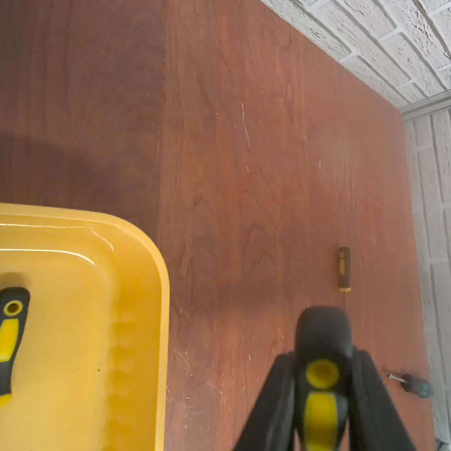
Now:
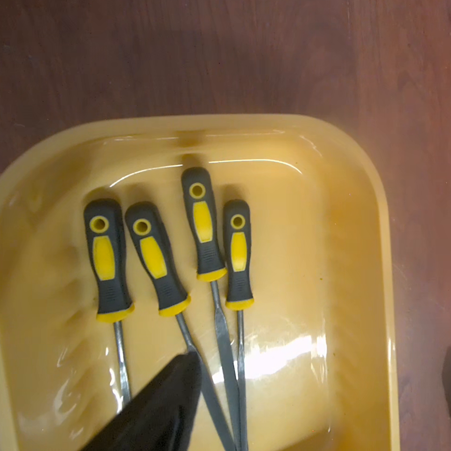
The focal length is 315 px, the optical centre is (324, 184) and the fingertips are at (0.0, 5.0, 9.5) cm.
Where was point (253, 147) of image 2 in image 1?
[46, 238]
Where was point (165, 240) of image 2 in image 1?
out of view
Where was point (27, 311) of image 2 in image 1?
out of view
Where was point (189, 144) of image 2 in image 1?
out of view
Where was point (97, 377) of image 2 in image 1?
out of view
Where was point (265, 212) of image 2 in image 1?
[46, 301]
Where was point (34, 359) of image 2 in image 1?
out of view
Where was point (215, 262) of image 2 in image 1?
out of view
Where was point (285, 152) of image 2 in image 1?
[81, 246]
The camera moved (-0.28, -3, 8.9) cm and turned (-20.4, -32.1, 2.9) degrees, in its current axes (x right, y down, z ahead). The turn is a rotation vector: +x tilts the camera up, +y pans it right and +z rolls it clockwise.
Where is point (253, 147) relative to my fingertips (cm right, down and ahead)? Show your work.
Match in image 1: (46, 238)
Lens distortion: small, but non-square pixels can throw off triangulation
Estimated depth ≈ 19.5 cm
Right of the camera = (x - centre x) * depth / focal length = (253 - 324) * 19.5 / 315 = -4.4 cm
Down from the camera = (y - centre y) * depth / focal length = (147 - 184) * 19.5 / 315 = -2.3 cm
From the fingertips = (right, down, depth) - fingertips = (-4.4, -2.3, 19.5) - (0.0, 5.0, 9.5) = (-4.4, -7.3, 10.0) cm
Is that point where the fingertips would close? no
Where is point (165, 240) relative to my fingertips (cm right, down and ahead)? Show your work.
Match in image 1: out of view, so can't triangulate
Estimated depth ≈ 17.8 cm
Right of the camera ≈ -9.0 cm
Down from the camera ≈ 3.0 cm
From the fingertips = (right, down, depth) - fingertips = (-9.0, 3.0, 17.8) - (0.0, 5.0, 9.5) = (-9.0, -2.0, 8.3) cm
Is that point where the fingertips would close? no
